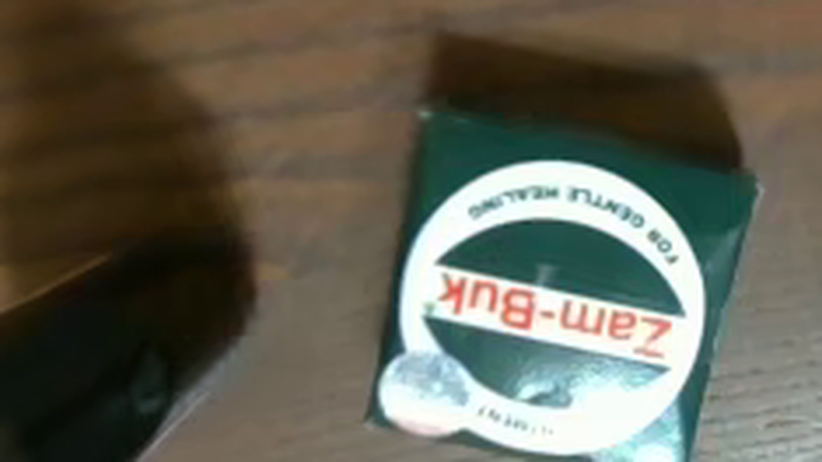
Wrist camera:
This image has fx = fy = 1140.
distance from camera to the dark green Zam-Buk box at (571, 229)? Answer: It's about 20.5 cm away.
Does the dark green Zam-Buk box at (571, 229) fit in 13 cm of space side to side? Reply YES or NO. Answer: YES.
